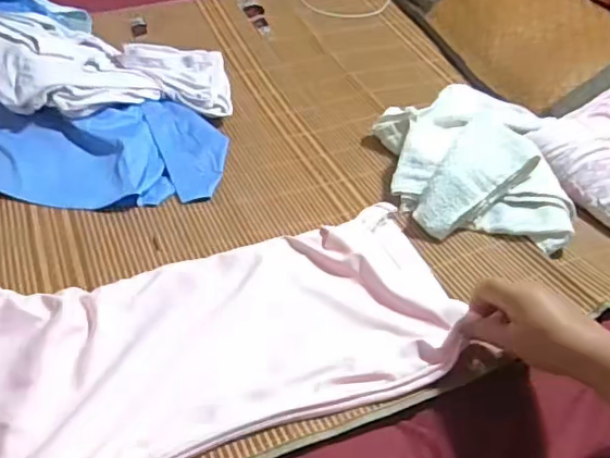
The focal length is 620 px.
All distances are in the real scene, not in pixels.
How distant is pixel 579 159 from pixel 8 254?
0.722 metres

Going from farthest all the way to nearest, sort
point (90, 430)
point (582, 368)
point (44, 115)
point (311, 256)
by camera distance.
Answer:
point (44, 115), point (311, 256), point (90, 430), point (582, 368)

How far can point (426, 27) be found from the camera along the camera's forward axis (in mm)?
1208

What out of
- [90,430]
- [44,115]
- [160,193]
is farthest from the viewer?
[44,115]

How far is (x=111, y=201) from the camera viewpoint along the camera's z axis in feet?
2.575

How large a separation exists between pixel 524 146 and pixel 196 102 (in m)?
0.484

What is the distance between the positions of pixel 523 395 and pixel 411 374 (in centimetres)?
12.2

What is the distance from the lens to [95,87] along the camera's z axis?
0.889m

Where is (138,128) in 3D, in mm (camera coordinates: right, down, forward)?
(-227, -137, 880)

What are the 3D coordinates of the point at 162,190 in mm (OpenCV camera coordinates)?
(-180, -48, 811)

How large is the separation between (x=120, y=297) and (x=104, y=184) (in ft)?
0.744

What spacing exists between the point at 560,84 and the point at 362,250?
0.519m

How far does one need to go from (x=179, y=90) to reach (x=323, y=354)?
0.535m

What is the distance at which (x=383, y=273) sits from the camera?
2.237ft

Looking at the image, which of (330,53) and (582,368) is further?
(330,53)

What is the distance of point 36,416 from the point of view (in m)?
0.525

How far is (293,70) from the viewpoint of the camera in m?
1.116

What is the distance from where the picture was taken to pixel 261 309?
632mm

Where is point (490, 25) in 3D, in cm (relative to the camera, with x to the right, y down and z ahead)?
(34.9, -38.0, 114.5)

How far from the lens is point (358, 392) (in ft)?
1.837

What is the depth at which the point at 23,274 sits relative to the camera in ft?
2.266

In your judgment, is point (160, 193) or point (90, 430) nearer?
point (90, 430)

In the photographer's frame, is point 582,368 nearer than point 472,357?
Yes
